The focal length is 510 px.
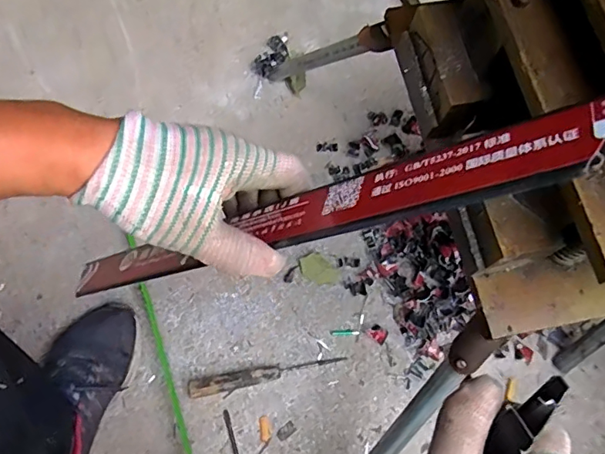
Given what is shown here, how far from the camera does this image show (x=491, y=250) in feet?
1.398

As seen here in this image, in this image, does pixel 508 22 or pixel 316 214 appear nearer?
pixel 316 214

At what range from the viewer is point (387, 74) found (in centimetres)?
91.1

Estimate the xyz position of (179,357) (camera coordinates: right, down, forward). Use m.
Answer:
(-0.177, 0.187, 0.723)

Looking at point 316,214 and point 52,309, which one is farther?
point 52,309

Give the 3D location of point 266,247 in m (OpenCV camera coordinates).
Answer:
(-0.023, 0.012, 0.314)

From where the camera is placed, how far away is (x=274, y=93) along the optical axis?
2.951 ft

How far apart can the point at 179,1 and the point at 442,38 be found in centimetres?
64.9

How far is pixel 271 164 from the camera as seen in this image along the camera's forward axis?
31.6cm

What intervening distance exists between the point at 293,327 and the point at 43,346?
36.0cm

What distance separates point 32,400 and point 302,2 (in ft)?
2.674

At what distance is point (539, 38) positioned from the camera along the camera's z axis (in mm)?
390

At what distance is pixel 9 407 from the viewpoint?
0.462 m

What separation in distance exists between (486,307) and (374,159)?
0.460 m

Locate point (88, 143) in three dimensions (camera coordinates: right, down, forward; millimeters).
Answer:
(-117, -45, 272)

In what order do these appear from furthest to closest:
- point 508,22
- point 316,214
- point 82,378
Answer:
point 82,378 > point 508,22 > point 316,214

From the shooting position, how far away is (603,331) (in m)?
0.709

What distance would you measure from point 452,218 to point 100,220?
559 millimetres

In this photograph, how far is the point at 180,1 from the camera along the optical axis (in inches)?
37.11

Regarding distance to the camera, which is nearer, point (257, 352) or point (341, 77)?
point (257, 352)

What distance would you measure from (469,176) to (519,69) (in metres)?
0.193

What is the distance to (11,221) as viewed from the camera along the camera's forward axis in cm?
77.3

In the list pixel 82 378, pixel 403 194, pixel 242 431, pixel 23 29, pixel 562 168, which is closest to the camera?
pixel 562 168
